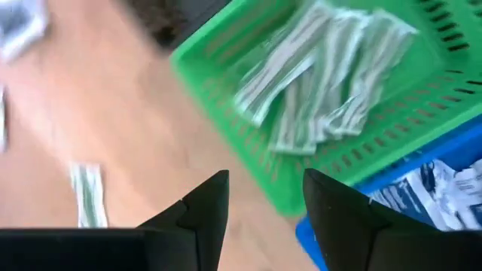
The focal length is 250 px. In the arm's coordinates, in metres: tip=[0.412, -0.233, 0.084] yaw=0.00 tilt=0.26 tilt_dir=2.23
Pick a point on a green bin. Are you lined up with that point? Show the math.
Green bin: pixel (422, 113)
Going straight down, the gripper lands at: (270, 155)
Offset right in the picture ≈ 0.085 m
Offset up in the picture ≈ 0.027 m
Picture right, in the arm's axes = (cos(yaw), sin(yaw)) = (cos(0.00), sin(0.00)) = (1.000, 0.000)
Picture up, in the arm's axes = (-sin(yaw), cos(yaw)) = (0.000, 1.000)
Move = offset right × picture right + offset up × picture up = 0.085 × (1.000, 0.000) + 0.027 × (0.000, 1.000) = (0.085, 0.027) m
Goal = tip + move = (0.412, -0.233) + (0.085, 0.027) = (0.497, -0.206) m
Distance to move = √(0.085² + 0.027²) = 0.089 m
Lined up (within 0.02 m)? 0.089 ≥ 0.02, so no
